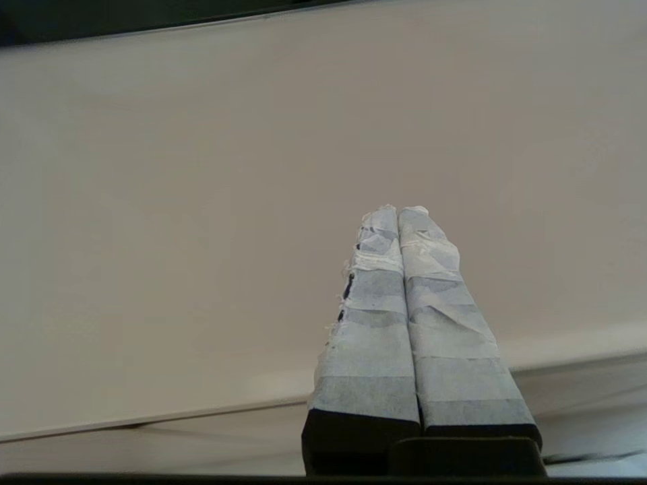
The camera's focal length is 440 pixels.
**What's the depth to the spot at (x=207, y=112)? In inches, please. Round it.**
It's roughly 11 inches from the lens.

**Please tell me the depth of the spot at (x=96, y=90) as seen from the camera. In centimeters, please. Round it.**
Approximately 30 centimeters.

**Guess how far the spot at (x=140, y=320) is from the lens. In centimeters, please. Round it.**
I'd say 23 centimeters.

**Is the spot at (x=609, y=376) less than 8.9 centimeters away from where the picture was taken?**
no

